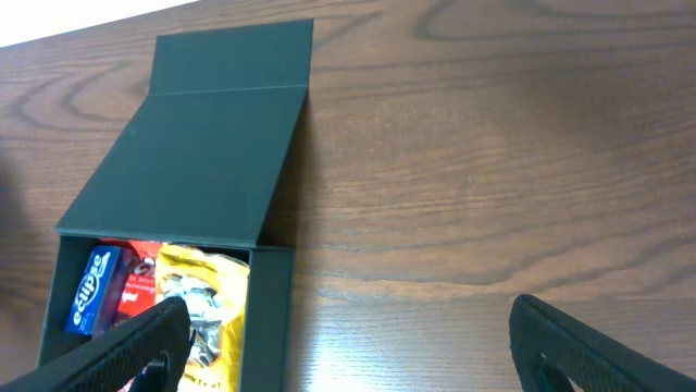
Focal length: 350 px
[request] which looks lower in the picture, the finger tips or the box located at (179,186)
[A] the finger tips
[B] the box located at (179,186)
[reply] A
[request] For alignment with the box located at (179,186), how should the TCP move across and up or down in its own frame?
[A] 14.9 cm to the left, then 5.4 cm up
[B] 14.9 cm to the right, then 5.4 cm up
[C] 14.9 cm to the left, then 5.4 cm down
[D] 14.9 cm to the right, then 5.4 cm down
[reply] C
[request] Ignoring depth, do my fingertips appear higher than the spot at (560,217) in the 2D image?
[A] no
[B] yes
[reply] A
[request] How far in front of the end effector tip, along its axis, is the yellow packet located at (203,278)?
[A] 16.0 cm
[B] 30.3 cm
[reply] A
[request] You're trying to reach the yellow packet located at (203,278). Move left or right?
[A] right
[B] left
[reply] B
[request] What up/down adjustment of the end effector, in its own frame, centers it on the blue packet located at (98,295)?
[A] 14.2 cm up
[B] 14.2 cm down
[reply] B
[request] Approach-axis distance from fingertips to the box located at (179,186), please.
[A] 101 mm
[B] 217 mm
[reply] B
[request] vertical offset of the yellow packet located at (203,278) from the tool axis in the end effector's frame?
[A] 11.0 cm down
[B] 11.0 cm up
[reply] A
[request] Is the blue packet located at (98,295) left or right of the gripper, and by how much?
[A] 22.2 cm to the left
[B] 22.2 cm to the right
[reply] A
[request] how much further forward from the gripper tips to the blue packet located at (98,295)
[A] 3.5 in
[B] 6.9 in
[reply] B
